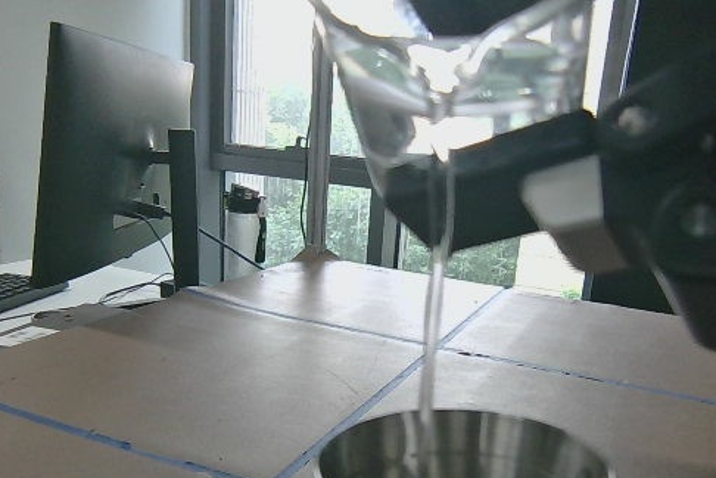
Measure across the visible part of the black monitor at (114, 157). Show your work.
Physical size ≈ 31.1 cm
Edge pixels: (114, 42), (114, 260)
Size in pixels = 260 − 42 = 218 px
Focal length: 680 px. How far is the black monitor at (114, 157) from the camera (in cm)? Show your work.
Depth = focal length × physical size / size in pixels = 680 × 31.1 / 218 = 97.0 cm
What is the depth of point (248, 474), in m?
0.54
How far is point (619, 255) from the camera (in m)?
0.16
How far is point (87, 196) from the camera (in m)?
0.92
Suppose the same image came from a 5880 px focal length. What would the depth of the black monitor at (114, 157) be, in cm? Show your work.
Depth = focal length × physical size / size in pixels = 5880 × 31.1 / 218 = 838.8 cm
